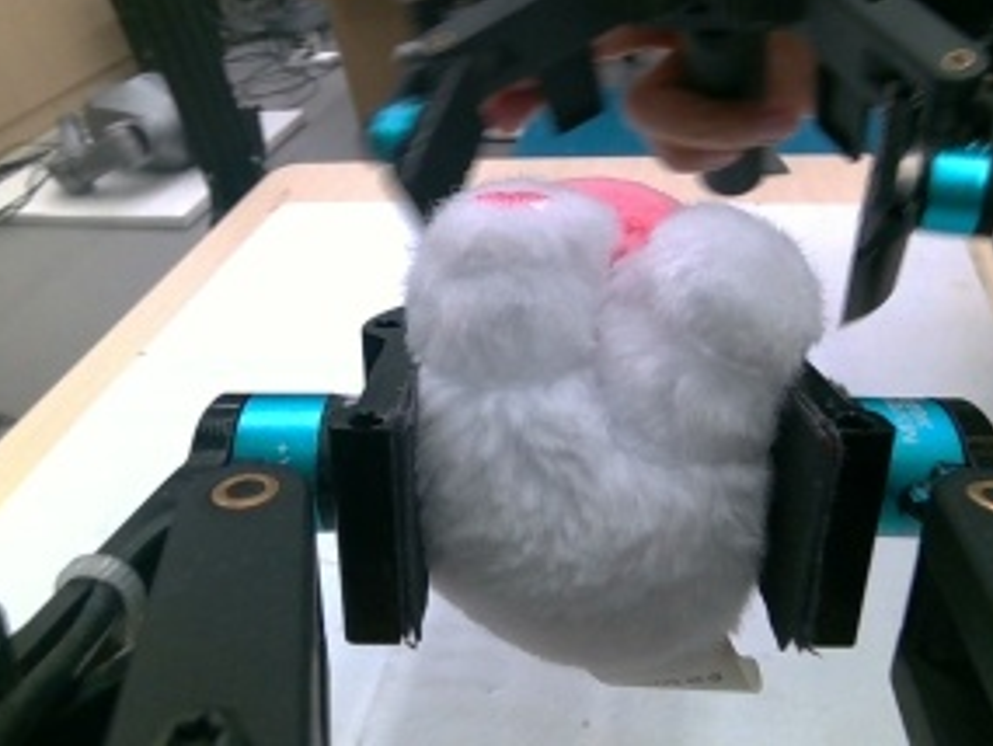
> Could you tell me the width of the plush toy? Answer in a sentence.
I'd say 3.8 centimeters.
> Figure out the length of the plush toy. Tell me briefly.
Somewhere around 5.7 centimeters.
